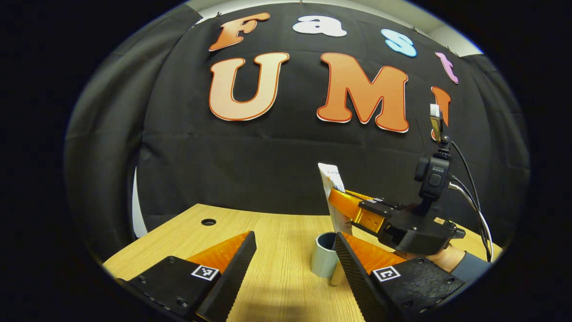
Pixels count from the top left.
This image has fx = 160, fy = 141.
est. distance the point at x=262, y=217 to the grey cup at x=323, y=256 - 36.0 cm
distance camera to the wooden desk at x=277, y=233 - 44.4 cm
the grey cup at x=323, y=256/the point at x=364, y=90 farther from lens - the point at x=364, y=90
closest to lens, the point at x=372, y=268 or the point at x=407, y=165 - the point at x=372, y=268
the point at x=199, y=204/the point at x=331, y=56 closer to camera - the point at x=331, y=56
